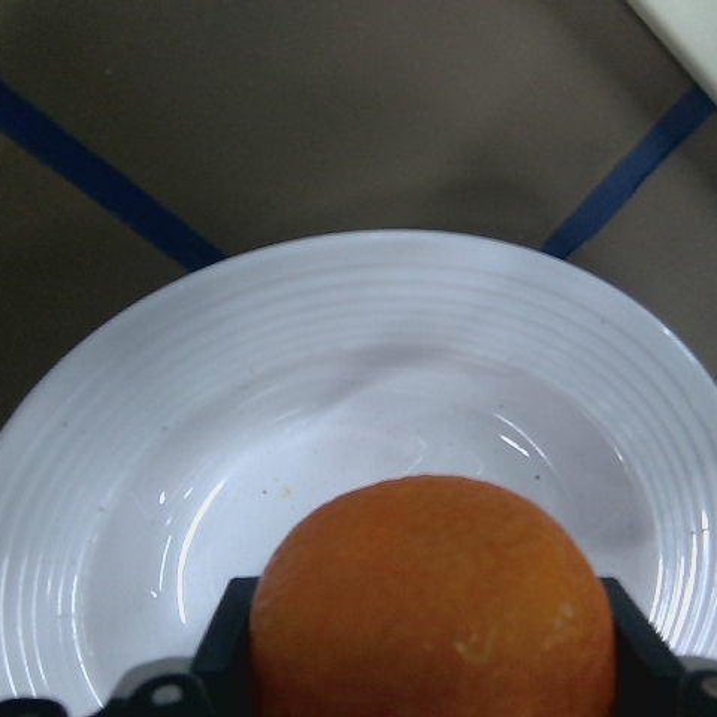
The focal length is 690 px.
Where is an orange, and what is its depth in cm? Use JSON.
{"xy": [427, 596], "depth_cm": 12.8}
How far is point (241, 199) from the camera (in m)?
0.180
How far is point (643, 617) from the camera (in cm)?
13.2
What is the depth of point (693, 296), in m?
0.208
